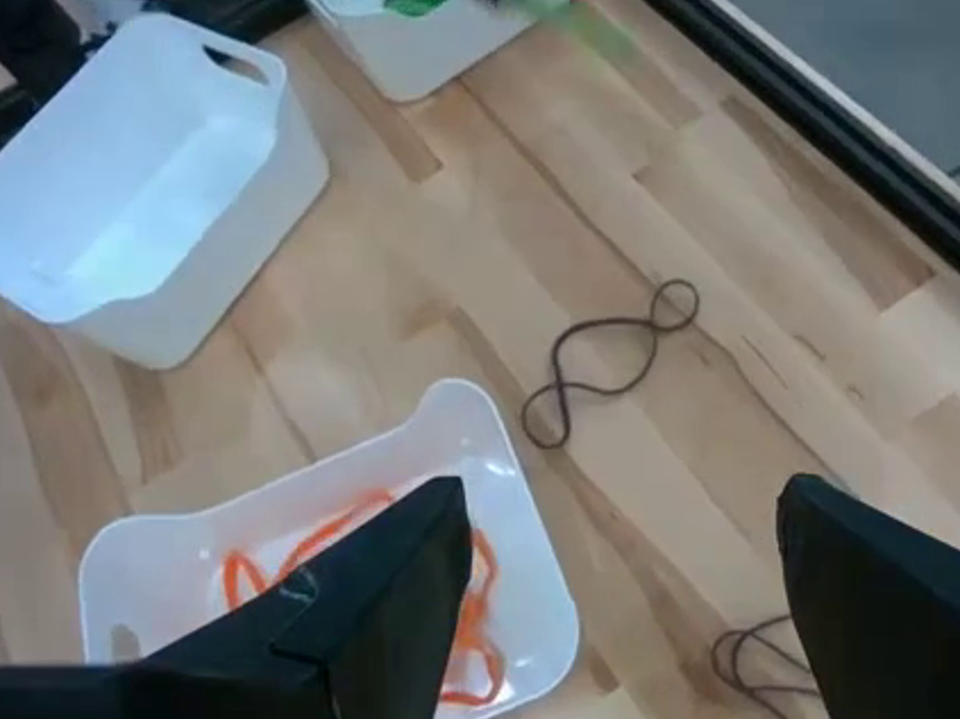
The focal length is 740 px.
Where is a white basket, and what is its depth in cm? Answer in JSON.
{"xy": [119, 223], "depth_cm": 49.9}
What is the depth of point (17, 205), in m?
0.443
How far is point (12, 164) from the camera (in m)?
0.434
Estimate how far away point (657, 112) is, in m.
0.472
